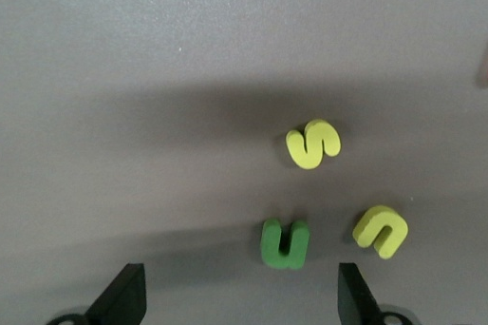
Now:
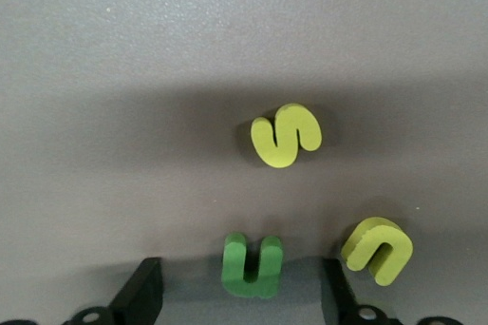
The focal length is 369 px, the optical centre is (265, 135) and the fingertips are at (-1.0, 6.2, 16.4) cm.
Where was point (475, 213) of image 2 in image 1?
[456, 203]
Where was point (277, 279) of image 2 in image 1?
[305, 254]
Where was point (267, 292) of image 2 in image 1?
[296, 263]
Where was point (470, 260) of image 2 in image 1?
[452, 239]
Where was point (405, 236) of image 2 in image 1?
[402, 220]
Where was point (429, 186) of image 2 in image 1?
[421, 181]
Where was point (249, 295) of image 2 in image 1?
[282, 265]
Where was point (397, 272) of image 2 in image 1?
[395, 248]
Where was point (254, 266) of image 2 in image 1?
[286, 244]
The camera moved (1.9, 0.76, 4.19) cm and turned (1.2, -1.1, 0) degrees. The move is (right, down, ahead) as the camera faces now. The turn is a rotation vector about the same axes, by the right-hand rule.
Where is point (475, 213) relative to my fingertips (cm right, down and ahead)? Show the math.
Match in image 1: (456, 203)
Lens distortion: small
With the camera's turn undone = (456, 203) rotated by (-1.2, 1.1, 0) degrees = (466, 212)
Parallax in x = 466 − 475 = -9 px, too small to triangulate
Estimated depth ≈ 15.2 cm
Right of the camera = (x − centre x) × depth ÷ focal length = (475 − 265) × 15.2 ÷ 369 = 8.7 cm
Down from the camera = (y − centre y) × depth ÷ focal length = (213 − 135) × 15.2 ÷ 369 = 3.2 cm
From the fingertips = (right, down, depth) − fingertips = (8.7, 3.2, 15.2) − (-1.0, 6.2, 16.4) = (9.7, -3.0, -1.2) cm
Between the fingers? no
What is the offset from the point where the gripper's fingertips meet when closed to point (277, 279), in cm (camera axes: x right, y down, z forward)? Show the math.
Match in image 1: (305, 254)
Lens distortion: small
With the camera's turn undone = (305, 254) rotated by (-1.2, 1.1, 0) degrees = (312, 263)
Parallax in x = 312 − 277 = 35 px
Pixels from centre = 312 − 265 = 47 px
Depth = (focal length × move right − pixels from centre × move ahead) ÷ parallax = (369 × 1.9 − 47 × 4.19) ÷ 35 = (701.1 − 196.93) ÷ 35 = 504.17 ÷ 35 = 14.4 cm
Right of the camera = (x − centre x) × depth ÷ focal length = (277 − 265) × 14.4 ÷ 369 = 0.5 cm
Down from the camera = (y − centre y) × depth ÷ focal length = (279 − 135) × 14.4 ÷ 369 = 5.6 cm
From the fingertips = (right, down, depth) − fingertips = (0.5, 5.6, 14.4) − (-1.0, 6.2, 16.4) = (1.5, -0.6, -2.0) cm
Between the fingers? yes
